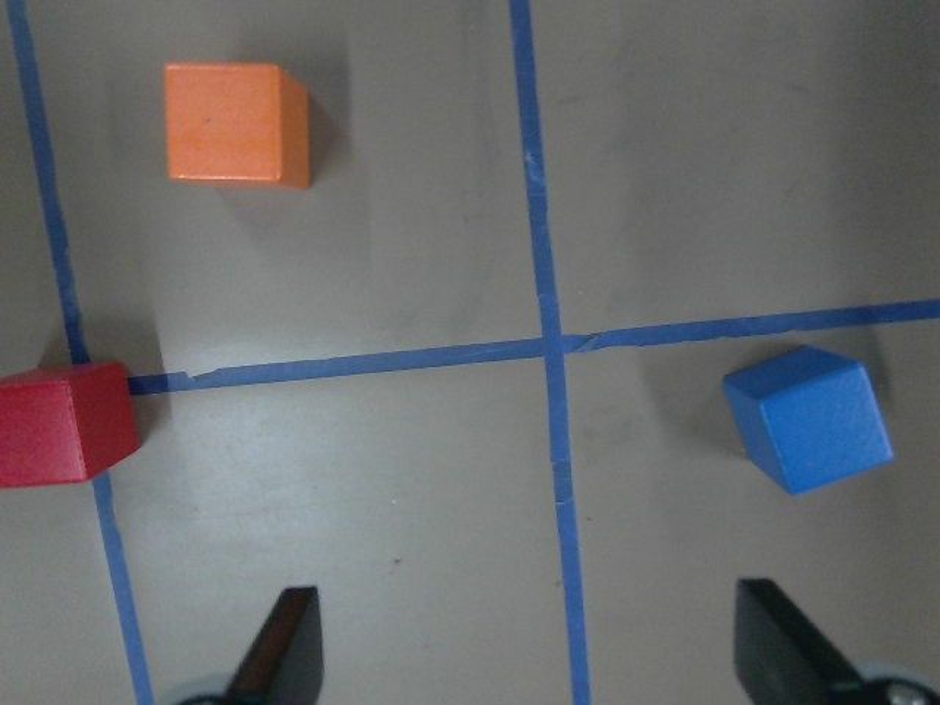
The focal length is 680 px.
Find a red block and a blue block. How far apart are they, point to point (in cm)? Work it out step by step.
Red block: pixel (66, 417), depth ≈ 31.0 cm
Blue block: pixel (804, 407), depth ≈ 30.3 cm
Difference across the image ≈ 33.2 cm
Depth difference = 31.0 - 30.3 = 0.7 cm
Distance = sqrt(difference across the image^2 + depth difference^2) = sqrt(33.2^2 + 0.7^2) = 33.2 cm
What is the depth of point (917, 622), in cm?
37.3
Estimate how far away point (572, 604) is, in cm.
37.4
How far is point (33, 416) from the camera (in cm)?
31.0
